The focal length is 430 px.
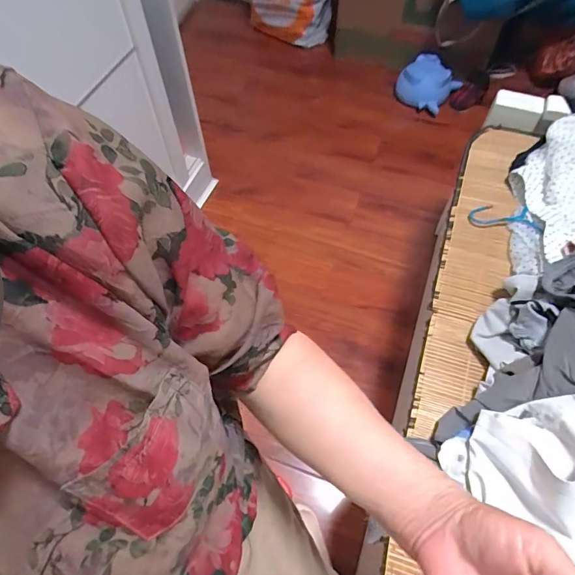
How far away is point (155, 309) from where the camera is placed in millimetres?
230

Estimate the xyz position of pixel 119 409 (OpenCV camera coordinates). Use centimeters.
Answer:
(-9.2, 6.7, 23.5)

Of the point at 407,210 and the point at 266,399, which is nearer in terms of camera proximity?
the point at 266,399

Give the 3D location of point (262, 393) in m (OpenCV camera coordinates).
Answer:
(-0.022, 0.093, 0.375)

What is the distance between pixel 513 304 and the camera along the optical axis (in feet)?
2.232

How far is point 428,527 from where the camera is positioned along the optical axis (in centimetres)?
29.1

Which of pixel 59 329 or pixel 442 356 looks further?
pixel 442 356

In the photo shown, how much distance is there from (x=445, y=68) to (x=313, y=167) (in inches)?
28.16

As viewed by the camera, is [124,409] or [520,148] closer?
[124,409]

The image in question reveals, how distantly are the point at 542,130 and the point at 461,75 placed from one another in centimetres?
93.8

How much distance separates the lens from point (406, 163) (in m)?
1.556

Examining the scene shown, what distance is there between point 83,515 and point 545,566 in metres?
0.253

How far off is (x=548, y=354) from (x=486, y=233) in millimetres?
297

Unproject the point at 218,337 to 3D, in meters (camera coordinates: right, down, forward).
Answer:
(-0.050, 0.036, 0.309)

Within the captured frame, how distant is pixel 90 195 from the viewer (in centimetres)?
19.6

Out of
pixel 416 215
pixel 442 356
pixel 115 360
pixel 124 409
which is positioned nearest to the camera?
pixel 115 360

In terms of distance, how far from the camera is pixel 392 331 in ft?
3.788

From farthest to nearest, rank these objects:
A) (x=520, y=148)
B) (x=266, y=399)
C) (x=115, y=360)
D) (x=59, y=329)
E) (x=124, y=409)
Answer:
(x=520, y=148) > (x=266, y=399) > (x=124, y=409) > (x=115, y=360) > (x=59, y=329)

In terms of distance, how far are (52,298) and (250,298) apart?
17.9 centimetres

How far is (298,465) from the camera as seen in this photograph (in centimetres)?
98.8

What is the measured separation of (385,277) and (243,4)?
1785mm

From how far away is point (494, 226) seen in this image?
0.837 metres

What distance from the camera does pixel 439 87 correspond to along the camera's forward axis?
5.398 ft
